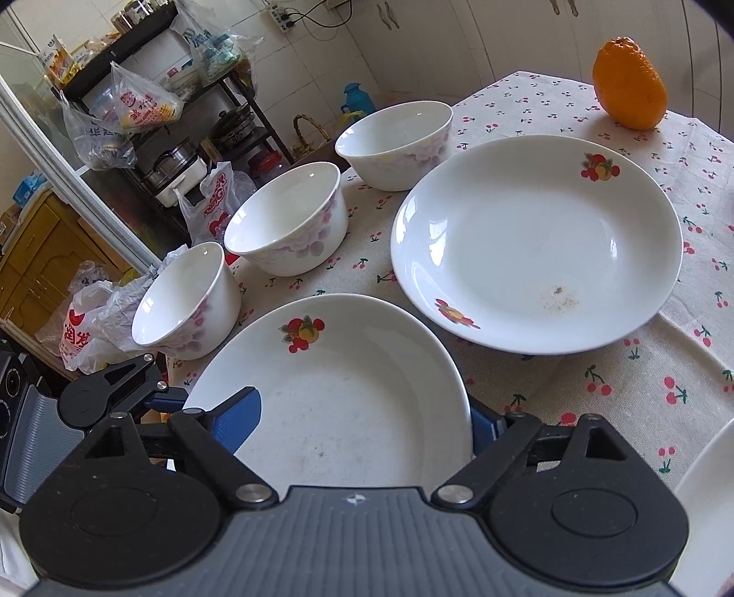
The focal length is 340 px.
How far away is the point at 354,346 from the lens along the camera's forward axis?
0.567 ft

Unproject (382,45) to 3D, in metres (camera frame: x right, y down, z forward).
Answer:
(0.128, -1.317, 1.284)

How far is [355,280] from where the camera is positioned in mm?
251

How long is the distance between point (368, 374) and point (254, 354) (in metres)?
0.07

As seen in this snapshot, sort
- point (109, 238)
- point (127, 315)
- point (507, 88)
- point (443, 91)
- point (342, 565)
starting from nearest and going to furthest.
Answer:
1. point (342, 565)
2. point (507, 88)
3. point (127, 315)
4. point (109, 238)
5. point (443, 91)

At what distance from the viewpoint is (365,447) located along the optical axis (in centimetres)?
14.7

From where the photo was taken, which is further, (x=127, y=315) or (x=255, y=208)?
(x=127, y=315)

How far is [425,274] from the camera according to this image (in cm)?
20.2

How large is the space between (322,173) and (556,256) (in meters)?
0.20

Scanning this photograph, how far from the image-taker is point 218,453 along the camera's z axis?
69 mm

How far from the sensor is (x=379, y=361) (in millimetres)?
163

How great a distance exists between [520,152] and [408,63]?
1.50m

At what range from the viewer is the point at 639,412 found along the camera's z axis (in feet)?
0.38

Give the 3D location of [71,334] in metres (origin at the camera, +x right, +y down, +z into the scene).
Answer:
(-0.913, 0.060, 0.815)

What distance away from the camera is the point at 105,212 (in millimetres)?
756

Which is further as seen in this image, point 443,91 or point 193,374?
point 443,91

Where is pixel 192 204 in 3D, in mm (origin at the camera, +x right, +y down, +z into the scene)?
(-649, -441, 1195)

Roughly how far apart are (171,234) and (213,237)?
0.28 metres

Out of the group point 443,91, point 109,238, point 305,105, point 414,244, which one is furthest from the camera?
point 305,105

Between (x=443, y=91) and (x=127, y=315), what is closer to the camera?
(x=127, y=315)

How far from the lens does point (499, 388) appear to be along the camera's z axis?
160mm

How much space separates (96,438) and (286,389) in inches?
4.91

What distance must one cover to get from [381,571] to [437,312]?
135 millimetres
